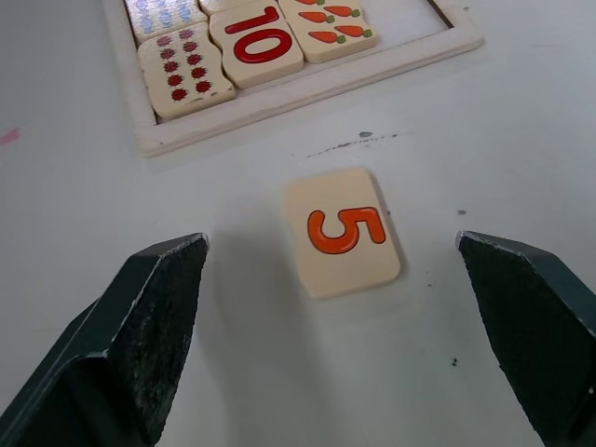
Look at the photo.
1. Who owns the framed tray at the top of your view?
I can't tell who owns it from the photo.
2. Please report the distance between the lens and the board seen at (307, 84). In cm, please. Leave out the unit.
12.5
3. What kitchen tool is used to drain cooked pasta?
A colander.
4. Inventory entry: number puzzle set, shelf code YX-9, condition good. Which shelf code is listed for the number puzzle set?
Shelf code YX-9.
5. Is pixel (324, 169) further away from the camera than pixel (543, 424)?
Yes.
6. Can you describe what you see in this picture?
Two dark gripper fingers reach over a white surface where a pale tile with a number on it lies near a light-framed tray holding more printed pieces.
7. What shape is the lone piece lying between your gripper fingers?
It is roughly a rectangle with rounded corners.
